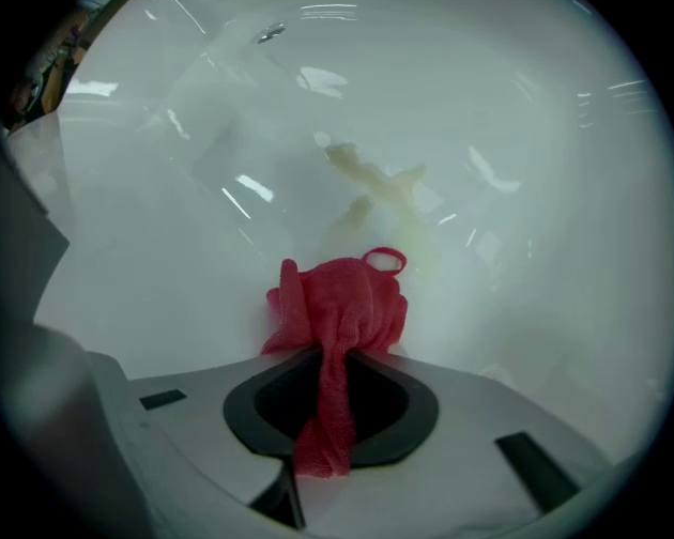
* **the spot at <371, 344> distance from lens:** 10.6 centimeters.
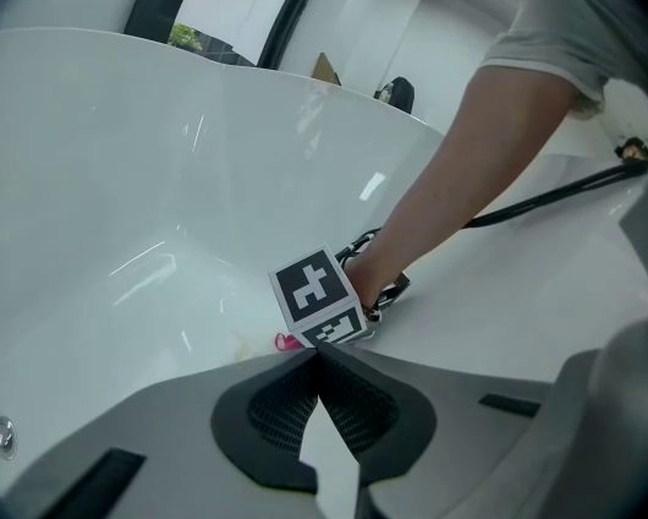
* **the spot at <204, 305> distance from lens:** 29.8 centimeters.
